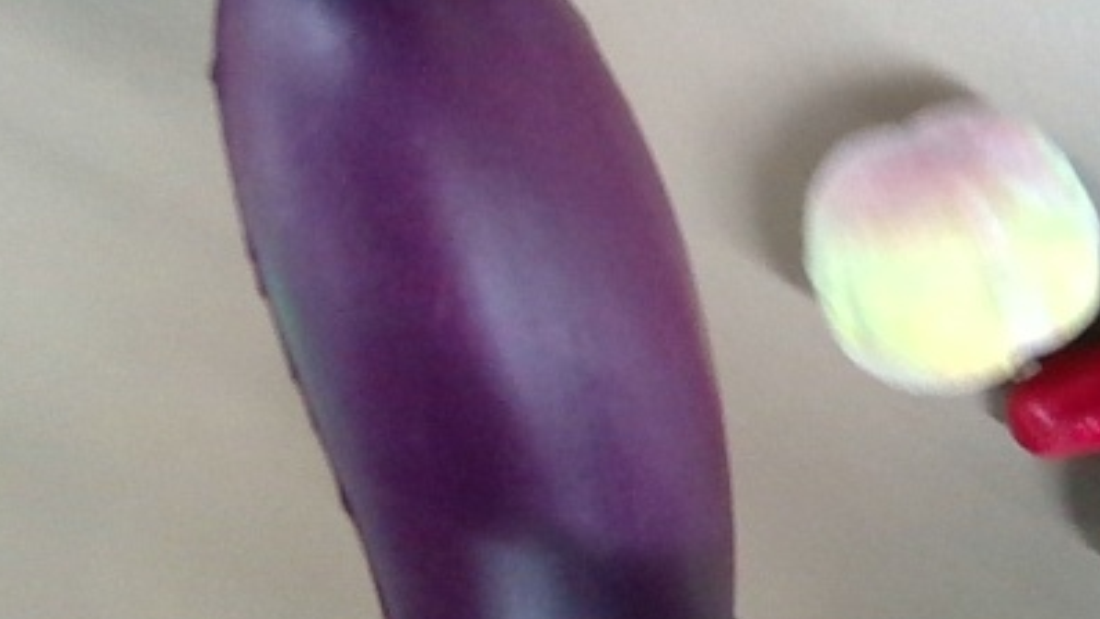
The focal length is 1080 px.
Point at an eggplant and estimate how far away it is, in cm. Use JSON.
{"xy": [468, 255], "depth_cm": 8.8}
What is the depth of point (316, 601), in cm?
43.2
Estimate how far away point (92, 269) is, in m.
0.378
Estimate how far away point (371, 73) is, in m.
0.084
